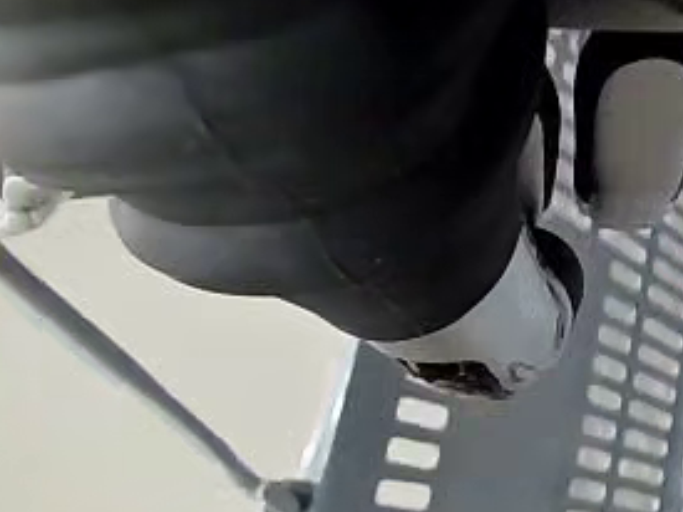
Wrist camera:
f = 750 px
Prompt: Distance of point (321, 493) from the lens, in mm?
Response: 218

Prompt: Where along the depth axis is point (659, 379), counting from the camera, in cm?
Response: 29.7

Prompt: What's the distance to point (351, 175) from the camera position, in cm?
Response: 6.9

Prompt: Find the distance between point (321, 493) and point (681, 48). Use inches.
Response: 6.7

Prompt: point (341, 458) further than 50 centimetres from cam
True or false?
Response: False

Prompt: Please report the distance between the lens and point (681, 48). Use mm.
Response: 80

